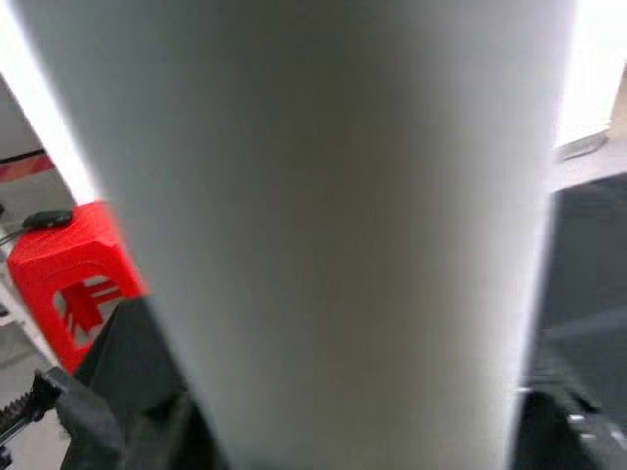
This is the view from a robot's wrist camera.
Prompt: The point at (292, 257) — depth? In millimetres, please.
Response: ~44 millimetres

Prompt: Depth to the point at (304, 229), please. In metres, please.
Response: ~0.043 metres

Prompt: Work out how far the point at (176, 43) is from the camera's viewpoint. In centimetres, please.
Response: ~4.2 centimetres

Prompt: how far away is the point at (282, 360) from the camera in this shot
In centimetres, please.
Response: ~5.2 centimetres

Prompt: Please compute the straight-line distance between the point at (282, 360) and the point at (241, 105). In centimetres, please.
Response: ~3.3 centimetres

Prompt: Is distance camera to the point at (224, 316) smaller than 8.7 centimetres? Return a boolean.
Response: true

